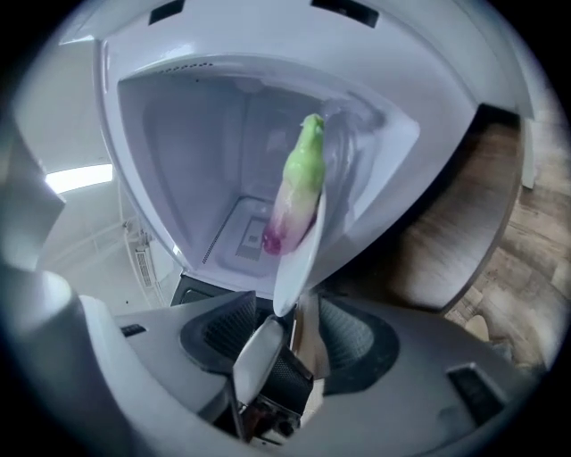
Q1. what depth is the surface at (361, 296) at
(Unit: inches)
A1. 4.4 in.

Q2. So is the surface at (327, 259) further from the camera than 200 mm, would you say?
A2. No.

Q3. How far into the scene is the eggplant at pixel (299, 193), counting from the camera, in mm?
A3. 96 mm.

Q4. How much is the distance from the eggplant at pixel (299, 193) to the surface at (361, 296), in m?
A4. 0.115 m.

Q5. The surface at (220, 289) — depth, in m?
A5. 0.221 m.

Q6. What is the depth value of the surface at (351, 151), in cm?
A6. 10.7 cm.

